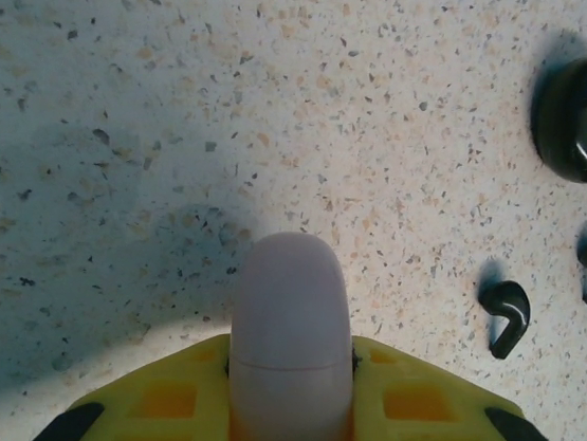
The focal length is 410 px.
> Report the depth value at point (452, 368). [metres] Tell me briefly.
Seen from the camera, point (452, 368) lies at a depth of 0.158 metres.
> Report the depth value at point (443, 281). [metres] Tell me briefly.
Seen from the camera, point (443, 281) lies at a depth of 0.150 metres.
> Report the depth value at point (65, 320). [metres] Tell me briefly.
Seen from the camera, point (65, 320) lies at a depth of 0.094 metres.
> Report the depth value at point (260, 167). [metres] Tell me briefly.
Seen from the camera, point (260, 167) lies at a depth of 0.112 metres.
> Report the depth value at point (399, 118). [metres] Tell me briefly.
Seen from the camera, point (399, 118) lies at a depth of 0.132 metres.
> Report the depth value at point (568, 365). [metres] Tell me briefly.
Seen from the camera, point (568, 365) lies at a depth of 0.195 metres.
